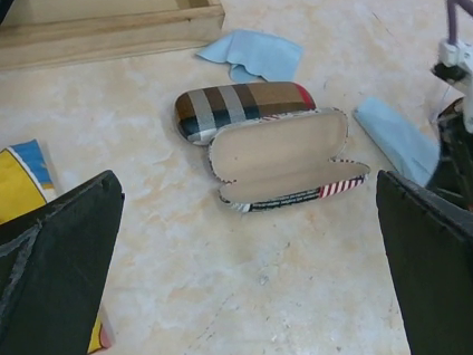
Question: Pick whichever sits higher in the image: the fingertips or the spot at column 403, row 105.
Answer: The spot at column 403, row 105 is higher in the image.

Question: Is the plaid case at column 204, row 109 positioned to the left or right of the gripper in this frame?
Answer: That's left.

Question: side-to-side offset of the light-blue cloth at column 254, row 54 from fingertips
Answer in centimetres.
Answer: Roughly 0.6 cm right.

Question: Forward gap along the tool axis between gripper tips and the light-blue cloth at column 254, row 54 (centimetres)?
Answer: Close to 33.2 cm.

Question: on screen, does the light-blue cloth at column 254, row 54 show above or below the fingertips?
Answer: The light-blue cloth at column 254, row 54 appears above the fingertips in the photo.

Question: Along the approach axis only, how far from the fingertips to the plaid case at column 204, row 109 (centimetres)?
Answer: It's 21.6 cm.

